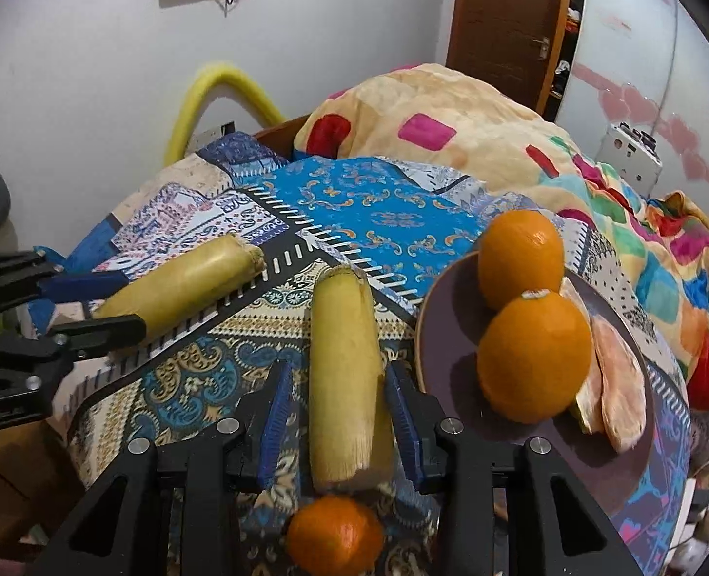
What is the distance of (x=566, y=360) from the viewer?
0.10 meters

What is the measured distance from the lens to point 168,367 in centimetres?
14.1

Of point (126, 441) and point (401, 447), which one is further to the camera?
point (126, 441)

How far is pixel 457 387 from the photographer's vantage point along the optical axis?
143mm

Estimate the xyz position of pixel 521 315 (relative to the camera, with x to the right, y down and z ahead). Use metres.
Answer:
(0.073, 0.011, 0.116)

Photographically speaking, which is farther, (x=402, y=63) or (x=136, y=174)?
(x=402, y=63)

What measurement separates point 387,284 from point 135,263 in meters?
0.19

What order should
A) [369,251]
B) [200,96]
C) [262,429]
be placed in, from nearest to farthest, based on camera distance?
[262,429], [369,251], [200,96]

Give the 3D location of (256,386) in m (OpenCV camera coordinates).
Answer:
(-0.050, 0.050, 0.144)

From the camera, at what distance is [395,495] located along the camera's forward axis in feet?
0.37

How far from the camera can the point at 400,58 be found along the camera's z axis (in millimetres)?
1685

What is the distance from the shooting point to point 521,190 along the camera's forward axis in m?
0.38

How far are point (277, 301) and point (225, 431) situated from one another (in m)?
0.12

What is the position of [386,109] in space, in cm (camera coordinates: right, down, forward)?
(7.2, -36.8, 54.5)

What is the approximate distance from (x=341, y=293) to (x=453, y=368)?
72 millimetres

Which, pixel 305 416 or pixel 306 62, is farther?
pixel 306 62

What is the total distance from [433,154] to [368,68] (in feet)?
5.15

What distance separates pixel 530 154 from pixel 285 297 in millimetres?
517

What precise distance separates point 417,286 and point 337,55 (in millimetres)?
1656

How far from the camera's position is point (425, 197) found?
264 mm

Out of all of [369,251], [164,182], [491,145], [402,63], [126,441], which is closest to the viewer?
[126,441]

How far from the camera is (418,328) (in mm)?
151

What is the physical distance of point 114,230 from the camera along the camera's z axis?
32.2 centimetres
